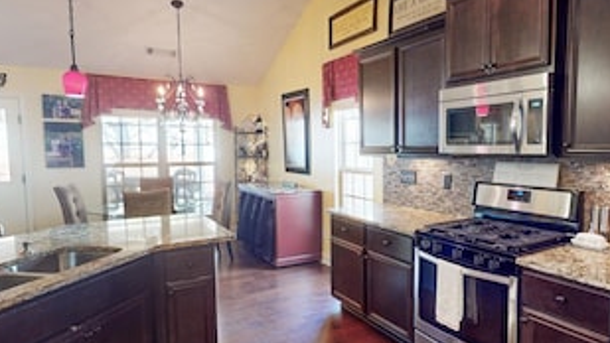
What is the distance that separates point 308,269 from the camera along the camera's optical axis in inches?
199

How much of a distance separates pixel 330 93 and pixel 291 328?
2.55 m

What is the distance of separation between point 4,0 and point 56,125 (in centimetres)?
178

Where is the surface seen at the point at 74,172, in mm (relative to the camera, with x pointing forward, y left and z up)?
(6373, 2964, -24)

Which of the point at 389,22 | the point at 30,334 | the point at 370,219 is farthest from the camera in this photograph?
the point at 389,22

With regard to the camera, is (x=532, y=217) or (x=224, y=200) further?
(x=224, y=200)

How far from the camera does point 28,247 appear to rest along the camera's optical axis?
101 inches

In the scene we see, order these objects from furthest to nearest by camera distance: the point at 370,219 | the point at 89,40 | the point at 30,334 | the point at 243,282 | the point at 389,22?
the point at 89,40, the point at 243,282, the point at 389,22, the point at 370,219, the point at 30,334

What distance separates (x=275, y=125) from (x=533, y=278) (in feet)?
16.3

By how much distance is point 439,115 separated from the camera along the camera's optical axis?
9.27ft

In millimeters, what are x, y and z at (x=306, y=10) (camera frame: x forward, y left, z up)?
(5418, -80, 1925)

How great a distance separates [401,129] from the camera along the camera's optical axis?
327 cm

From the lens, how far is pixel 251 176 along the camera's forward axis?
6811 mm

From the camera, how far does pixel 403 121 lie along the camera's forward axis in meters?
3.25

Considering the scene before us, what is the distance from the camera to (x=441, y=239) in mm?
2451

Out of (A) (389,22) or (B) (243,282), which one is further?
(B) (243,282)

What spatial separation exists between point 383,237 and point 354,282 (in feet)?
1.99

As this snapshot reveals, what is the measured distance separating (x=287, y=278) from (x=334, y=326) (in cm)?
137

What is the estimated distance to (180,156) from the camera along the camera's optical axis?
273 inches

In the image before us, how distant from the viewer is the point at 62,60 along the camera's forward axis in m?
5.98

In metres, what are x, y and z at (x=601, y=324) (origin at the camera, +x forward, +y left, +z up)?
(1.63, -1.20, -0.62)

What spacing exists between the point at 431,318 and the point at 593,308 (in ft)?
3.43
